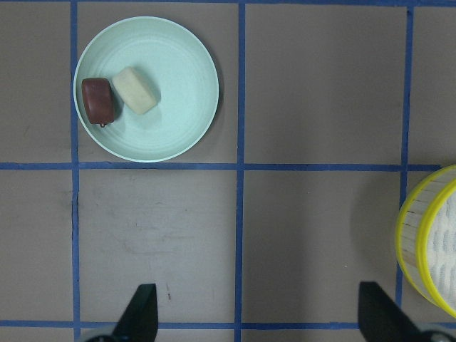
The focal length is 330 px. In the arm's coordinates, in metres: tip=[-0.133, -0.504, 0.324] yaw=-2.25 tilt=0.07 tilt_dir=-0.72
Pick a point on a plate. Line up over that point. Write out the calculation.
Plate: at (174, 63)
Going straight down, the gripper lands at: (238, 202)
Gap right in the image ≈ -0.089 m
Gap up in the image ≈ 0.204 m
Image right, in the arm's axes = (cos(yaw), sin(yaw)) = (cos(-2.25), sin(-2.25)) = (-0.628, -0.778)
Image up, in the arm's axes = (-sin(yaw), cos(yaw)) = (0.778, -0.628)
Move = gap right × image right + gap up × image up = -0.089 × (-0.628, -0.778) + 0.204 × (0.778, -0.628) = (0.215, -0.059) m
New position = tip + move = (-0.133, -0.504) + (0.215, -0.059) = (0.082, -0.563) m
Distance to move = √(0.215² + (-0.059)²) = 0.223 m
Lined up to begin with (within 0.02 m)? 0.223 ≥ 0.02, so no
